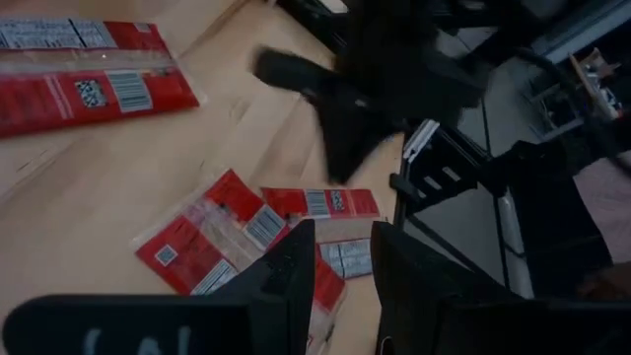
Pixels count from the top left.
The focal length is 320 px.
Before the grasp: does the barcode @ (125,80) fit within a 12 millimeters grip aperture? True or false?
False
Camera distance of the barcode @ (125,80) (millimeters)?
288 millimeters
